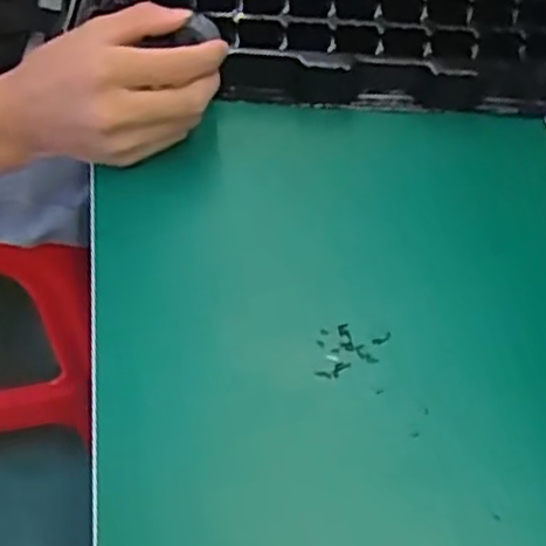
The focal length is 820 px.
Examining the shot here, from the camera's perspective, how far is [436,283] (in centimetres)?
46.2

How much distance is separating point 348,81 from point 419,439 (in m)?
0.24

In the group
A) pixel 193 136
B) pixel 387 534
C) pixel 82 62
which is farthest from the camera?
pixel 193 136

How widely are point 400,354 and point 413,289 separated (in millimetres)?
41

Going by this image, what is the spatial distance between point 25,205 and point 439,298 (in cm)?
42.5

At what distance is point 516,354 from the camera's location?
439 millimetres

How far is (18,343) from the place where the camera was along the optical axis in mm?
1251

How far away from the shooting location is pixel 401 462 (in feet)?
1.37

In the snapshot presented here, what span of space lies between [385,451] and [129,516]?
0.432 feet

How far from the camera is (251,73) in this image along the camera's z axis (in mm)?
528

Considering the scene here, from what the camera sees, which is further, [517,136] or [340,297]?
[517,136]

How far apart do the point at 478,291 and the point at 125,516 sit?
22.4cm

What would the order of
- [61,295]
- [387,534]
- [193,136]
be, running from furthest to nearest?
[61,295] > [193,136] > [387,534]

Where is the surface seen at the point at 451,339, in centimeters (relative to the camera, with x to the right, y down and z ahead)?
(9.6, 3.6, 44.2)

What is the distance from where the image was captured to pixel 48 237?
2.525 feet

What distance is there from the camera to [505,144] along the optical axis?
1.730 feet

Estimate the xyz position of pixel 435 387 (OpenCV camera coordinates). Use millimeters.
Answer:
(84, 59, 426)

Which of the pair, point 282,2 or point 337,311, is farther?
point 282,2

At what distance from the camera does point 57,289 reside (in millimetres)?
877

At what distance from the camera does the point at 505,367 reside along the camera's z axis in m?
0.43

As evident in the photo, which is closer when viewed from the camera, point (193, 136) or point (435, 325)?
point (435, 325)

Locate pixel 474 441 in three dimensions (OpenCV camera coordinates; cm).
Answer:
(10.2, 8.5, 41.7)

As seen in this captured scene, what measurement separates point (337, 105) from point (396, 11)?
8.3 centimetres
